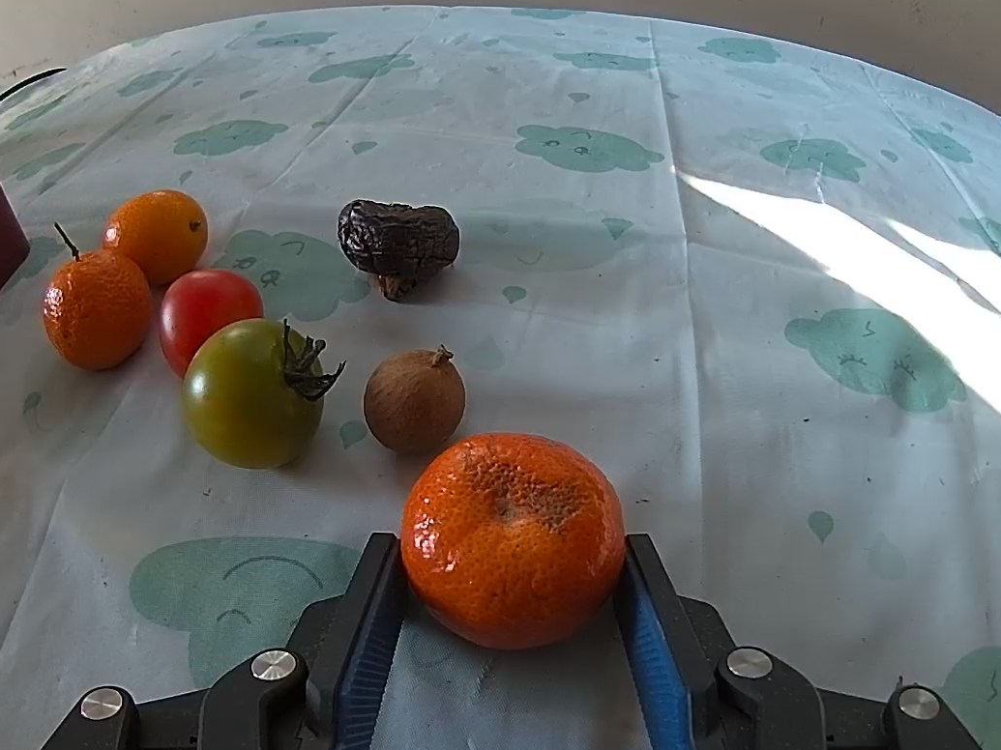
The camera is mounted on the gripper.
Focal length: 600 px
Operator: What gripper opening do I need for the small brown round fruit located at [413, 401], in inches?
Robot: 1.0in.
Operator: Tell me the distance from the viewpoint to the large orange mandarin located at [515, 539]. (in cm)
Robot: 9.8cm.
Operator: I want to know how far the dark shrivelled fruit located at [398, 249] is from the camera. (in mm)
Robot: 166mm.
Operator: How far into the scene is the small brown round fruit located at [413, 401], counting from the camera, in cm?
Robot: 13.4cm.
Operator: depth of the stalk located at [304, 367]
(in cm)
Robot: 13.1cm.
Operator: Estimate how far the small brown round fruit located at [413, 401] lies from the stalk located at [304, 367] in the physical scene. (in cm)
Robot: 2.7cm.
